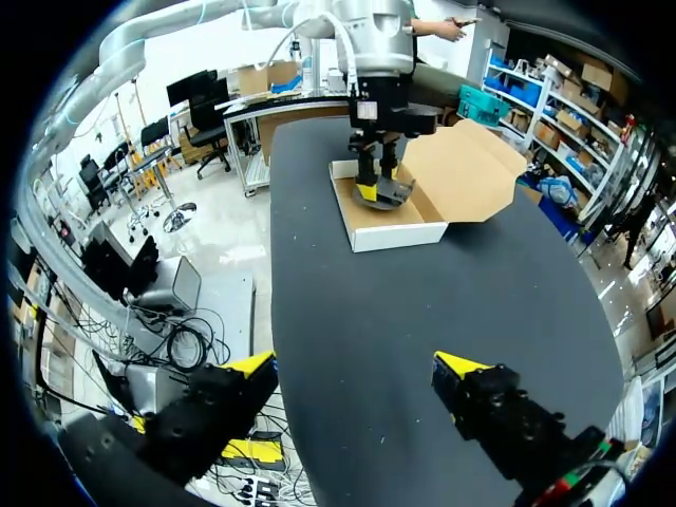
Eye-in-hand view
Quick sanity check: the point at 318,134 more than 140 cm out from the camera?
no
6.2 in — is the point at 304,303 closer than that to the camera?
no
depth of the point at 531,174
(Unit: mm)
1657 mm
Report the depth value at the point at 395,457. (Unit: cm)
16.8 cm
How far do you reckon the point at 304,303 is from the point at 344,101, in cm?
144.0 cm
